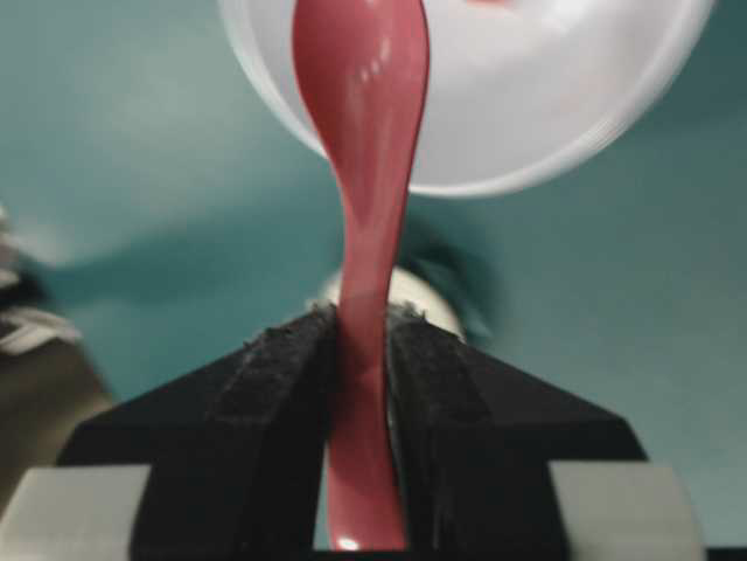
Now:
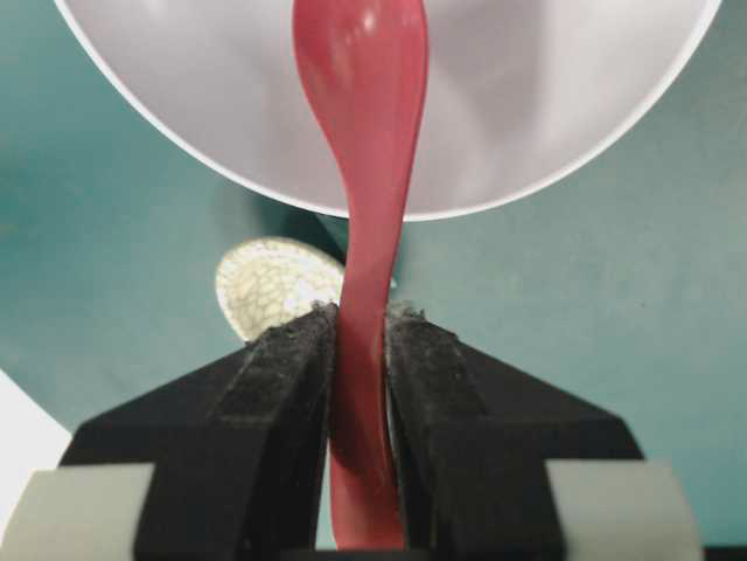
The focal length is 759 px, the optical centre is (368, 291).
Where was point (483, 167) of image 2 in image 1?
[537, 135]
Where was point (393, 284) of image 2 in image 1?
[483, 317]
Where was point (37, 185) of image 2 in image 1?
[197, 238]
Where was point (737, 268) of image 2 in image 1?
out of view
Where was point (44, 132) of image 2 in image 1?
[209, 189]
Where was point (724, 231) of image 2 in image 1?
out of view
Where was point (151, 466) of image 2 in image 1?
on the gripper
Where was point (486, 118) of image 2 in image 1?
[542, 104]
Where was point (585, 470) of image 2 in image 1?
on the gripper
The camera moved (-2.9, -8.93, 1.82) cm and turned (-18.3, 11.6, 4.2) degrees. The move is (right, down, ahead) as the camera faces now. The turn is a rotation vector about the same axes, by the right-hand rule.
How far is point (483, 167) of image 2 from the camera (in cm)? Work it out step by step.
In image 1: (537, 135)
Lens distortion: small
Without the rotation = (537, 135) rotated by (18.3, -11.6, -4.2) degrees = (368, -147)
Disparity in y = -147 - 167 = -314 px
Pixels from centre = -147 - 291 = -438 px
Depth = (focal length · move down - pixels from centre · move ahead) / disparity = (759 · (-8.93) - (-438) · 1.82) / (-314) = (-6777.87 - (-797.16)) / (-314) = -5980.71 / (-314) = 19.0 cm
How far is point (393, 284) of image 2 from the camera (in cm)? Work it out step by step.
In image 1: (483, 317)
Lens distortion: small
Without the rotation = (483, 317) rotated by (18.3, -11.6, -4.2) degrees = (321, 66)
Disparity in y = 66 - 284 = -218 px
Pixels from centre = 66 - 291 = -225 px
Depth = (focal length · move down - pixels from centre · move ahead) / disparity = (759 · (-8.93) - (-225) · 1.82) / (-218) = (-6777.87 - (-409.5)) / (-218) = -6368.37 / (-218) = 29.2 cm
